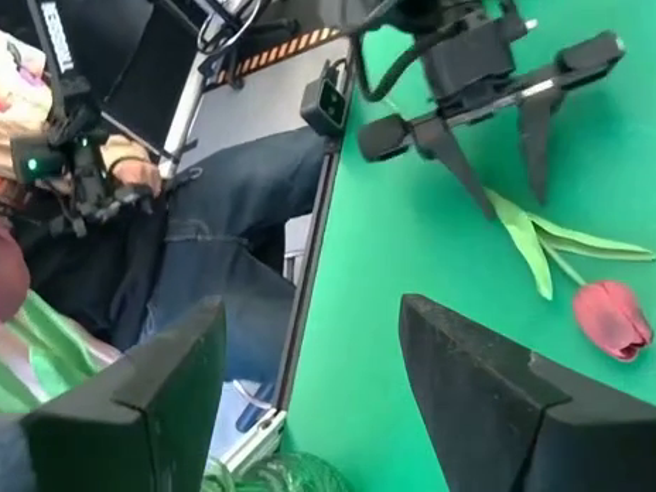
To approach the leaf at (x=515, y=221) from its side facing toward the gripper, should you come in from the right or left, in the camera's view?
Left.
To bring the leaf and the gripper together by moving only the leaf, which way should it go in the camera view: right or left?
Left.
